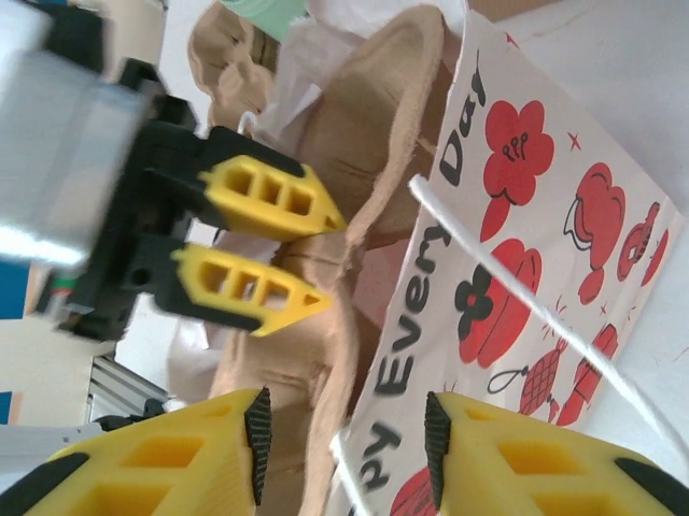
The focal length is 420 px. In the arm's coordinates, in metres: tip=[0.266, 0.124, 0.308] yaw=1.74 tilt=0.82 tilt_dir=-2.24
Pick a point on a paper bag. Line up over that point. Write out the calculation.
Paper bag: at (528, 171)
Spot straight below the gripper: (480, 363)
Error right in the picture ≈ 0.021 m
Error up in the picture ≈ 0.074 m
Picture right, in the arm's axes = (cos(yaw), sin(yaw)) = (cos(1.74), sin(1.74)) = (-0.168, 0.986)
Picture up, in the arm's axes = (-sin(yaw), cos(yaw)) = (-0.986, -0.168)
Move = error right × picture right + error up × picture up = 0.021 × (-0.168, 0.986) + 0.074 × (-0.986, -0.168) = (-0.076, 0.008) m
Goal = tip + move = (0.266, 0.124) + (-0.076, 0.008) = (0.190, 0.132) m
Length of the move = √((-0.076)² + 0.008²) = 0.076 m
Already lined up (within 0.02 m)? 0.076 ≥ 0.02, so no
